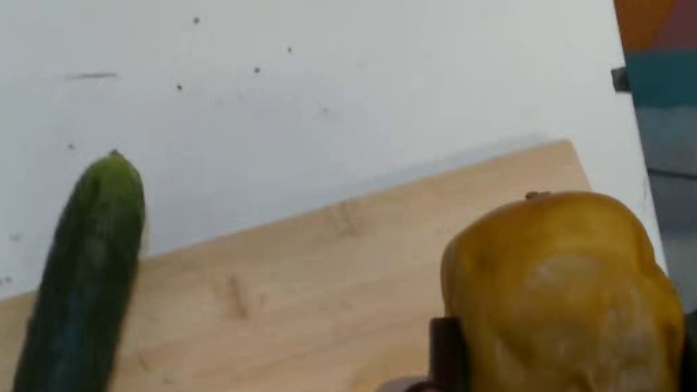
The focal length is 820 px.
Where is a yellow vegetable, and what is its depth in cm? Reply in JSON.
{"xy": [569, 340], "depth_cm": 15.7}
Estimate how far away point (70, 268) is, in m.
0.370
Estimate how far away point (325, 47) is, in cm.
47.0
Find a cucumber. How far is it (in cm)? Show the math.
Pixel: (63, 327)
Endpoints: (25, 343), (113, 365)
Apparent size = sqrt((113 - 25)**2 + (365 - 343)**2) = 91 px
Actual size ~ 3.8 cm
Distance from the camera = focal length * actual size / apparent size = 820 * 3.8 / 91 = 34.2 cm
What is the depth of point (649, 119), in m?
1.462
